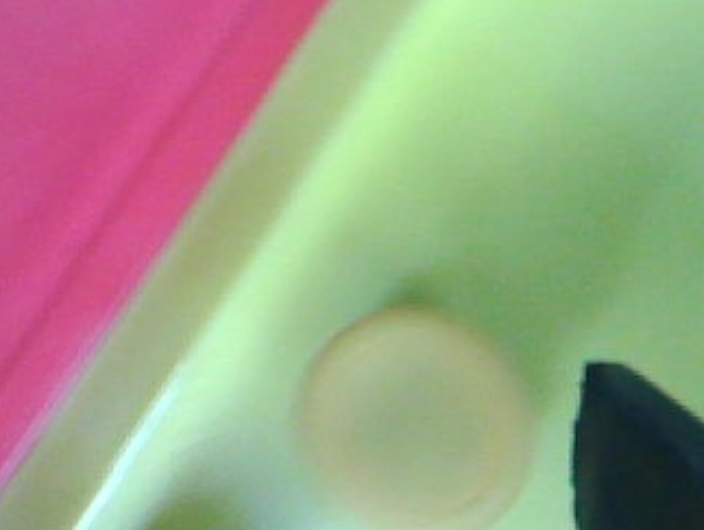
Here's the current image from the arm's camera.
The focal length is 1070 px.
[request] Straight-line distance, the spot at pixel column 134, row 140 to the spot at pixel column 70, row 127? In millimeters, please.
[reply] 17
[request] Distance, the spot at pixel column 700, row 138 to the spot at pixel column 463, row 526? In millimeters, please.
[reply] 116
[request] Estimate the real-world distance between the spot at pixel column 676, row 376 and the spot at pixel column 101, row 70. In millimeters, please.
[reply] 151
